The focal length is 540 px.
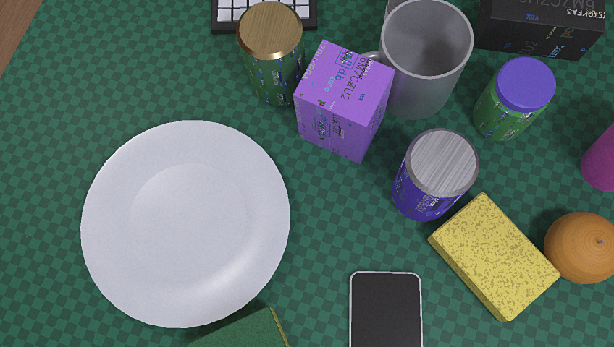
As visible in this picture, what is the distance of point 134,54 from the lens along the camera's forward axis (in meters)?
0.67

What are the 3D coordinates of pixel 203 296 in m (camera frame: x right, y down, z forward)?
(-0.110, 0.130, 0.570)

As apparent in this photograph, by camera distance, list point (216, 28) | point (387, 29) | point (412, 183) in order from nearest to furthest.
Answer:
1. point (412, 183)
2. point (387, 29)
3. point (216, 28)

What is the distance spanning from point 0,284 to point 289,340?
32.5 cm

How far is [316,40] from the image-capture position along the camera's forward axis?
2.163 ft

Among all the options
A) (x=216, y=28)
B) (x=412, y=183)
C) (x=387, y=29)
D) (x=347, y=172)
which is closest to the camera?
(x=412, y=183)

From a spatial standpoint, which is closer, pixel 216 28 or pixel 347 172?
pixel 347 172

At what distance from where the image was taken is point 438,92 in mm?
557

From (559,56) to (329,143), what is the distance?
0.29 meters

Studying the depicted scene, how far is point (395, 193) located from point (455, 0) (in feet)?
0.88

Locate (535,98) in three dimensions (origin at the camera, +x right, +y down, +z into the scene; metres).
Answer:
(0.221, -0.073, 0.523)

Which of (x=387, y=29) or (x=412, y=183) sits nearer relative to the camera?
(x=412, y=183)

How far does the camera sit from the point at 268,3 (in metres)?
0.54

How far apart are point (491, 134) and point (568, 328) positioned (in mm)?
217

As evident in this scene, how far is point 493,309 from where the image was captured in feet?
1.77

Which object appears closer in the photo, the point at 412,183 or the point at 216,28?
the point at 412,183

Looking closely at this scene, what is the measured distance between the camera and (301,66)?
1.886 feet

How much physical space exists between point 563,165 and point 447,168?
0.662 ft

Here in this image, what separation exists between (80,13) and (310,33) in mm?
294

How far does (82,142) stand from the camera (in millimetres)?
636

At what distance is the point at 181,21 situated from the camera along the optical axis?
67.5 centimetres

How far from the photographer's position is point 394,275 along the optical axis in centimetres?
56.9

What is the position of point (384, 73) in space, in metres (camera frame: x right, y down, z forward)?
(0.074, -0.095, 0.512)
